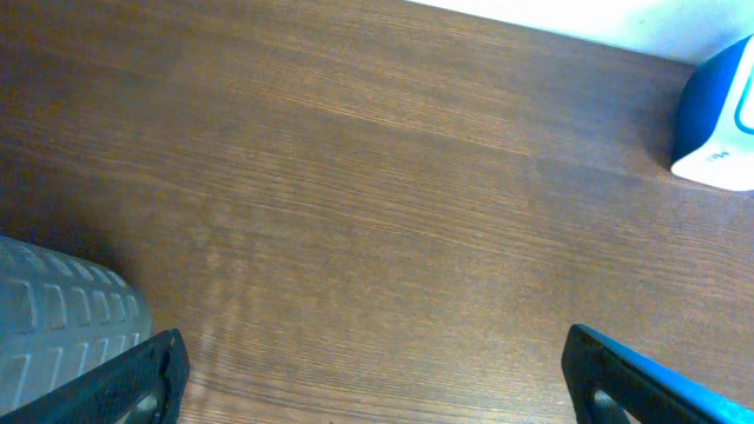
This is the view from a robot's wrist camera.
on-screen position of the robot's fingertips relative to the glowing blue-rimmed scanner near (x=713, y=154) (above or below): Below
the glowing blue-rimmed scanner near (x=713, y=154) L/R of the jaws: Right
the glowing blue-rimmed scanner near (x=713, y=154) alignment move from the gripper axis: Right: 31.2cm, then down: 3.4cm
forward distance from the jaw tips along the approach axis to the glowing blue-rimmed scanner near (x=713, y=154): 27.1cm
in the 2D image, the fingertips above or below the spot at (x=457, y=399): Above
